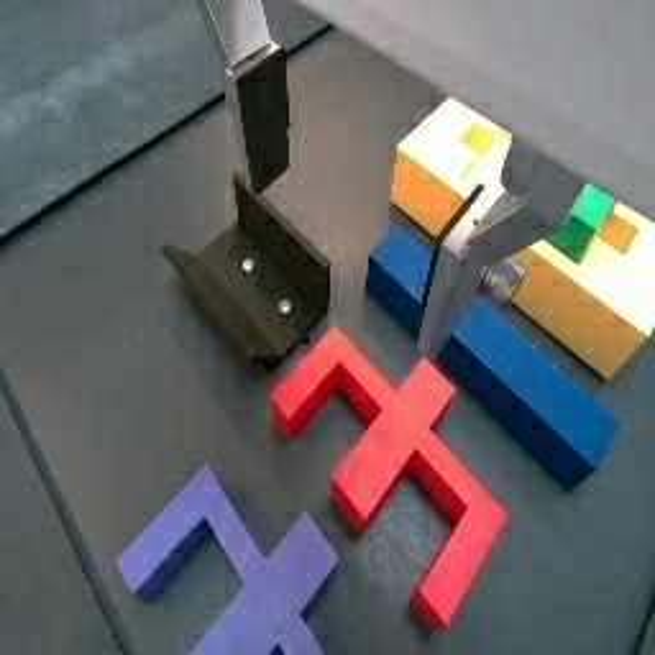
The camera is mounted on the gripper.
[request] Estimate the camera's range to the point at x=21, y=39.
[reply] 54.2 cm
[request] Which is nearer to the camera, would you say: the point at x=298, y=446 or the point at x=80, y=612?
[reply] the point at x=80, y=612
[request] What distance separates the point at x=395, y=257 from the camera?
[reply] 33.4 cm
[request] Tell me how far into the scene the point at x=556, y=474 sits, measured from the camera.
[reply] 28.7 cm
[request] Find the difference in distance from the camera, the point at x=226, y=405 versus the point at x=443, y=564.
[reply] 7.7 cm
[request] Estimate the true distance between the point at x=556, y=474 and the point at x=21, y=39.
[reply] 73.6 cm
